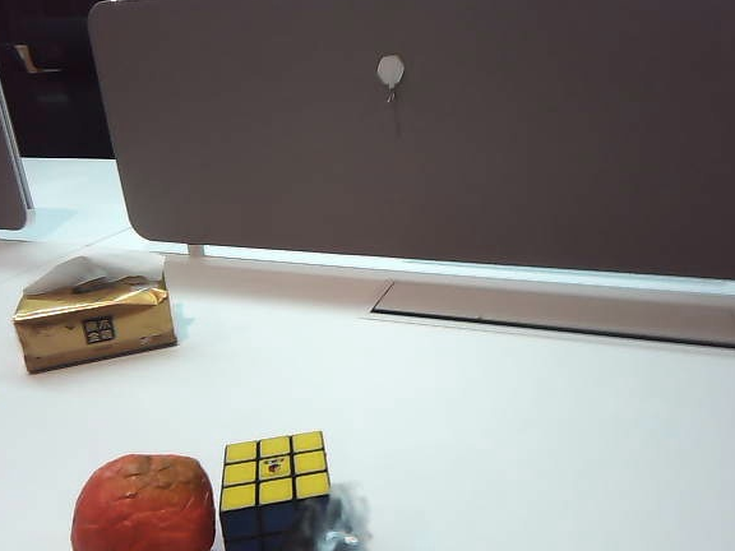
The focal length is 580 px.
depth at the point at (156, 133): 79.3 centimeters
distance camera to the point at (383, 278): 74.1 centimeters
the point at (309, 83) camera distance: 69.7 centimeters
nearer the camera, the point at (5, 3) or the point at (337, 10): the point at (337, 10)
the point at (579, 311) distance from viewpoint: 61.7 centimeters
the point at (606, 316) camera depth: 60.3 centimeters
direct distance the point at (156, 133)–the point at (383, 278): 36.5 centimeters
